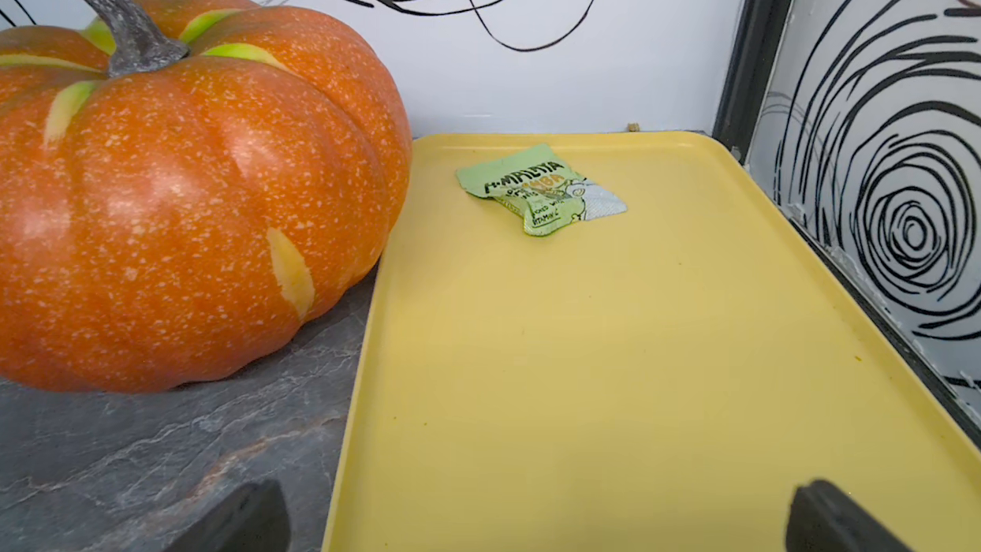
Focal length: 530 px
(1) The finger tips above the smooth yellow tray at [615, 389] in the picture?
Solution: No.
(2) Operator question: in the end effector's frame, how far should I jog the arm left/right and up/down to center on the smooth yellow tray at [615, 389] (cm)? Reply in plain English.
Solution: Aligning the claw with the smooth yellow tray at [615, 389] in the end effector's frame takes 3.7 cm to the right and 10.1 cm down.
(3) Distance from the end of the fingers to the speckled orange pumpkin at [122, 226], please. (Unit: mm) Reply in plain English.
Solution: The distance separating the speckled orange pumpkin at [122, 226] from the fingertips is 174 mm.
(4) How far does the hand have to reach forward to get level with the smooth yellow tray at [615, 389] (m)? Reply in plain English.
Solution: In the pointing direction, the distance still to close between the jaws and the smooth yellow tray at [615, 389] is 0.130 m.
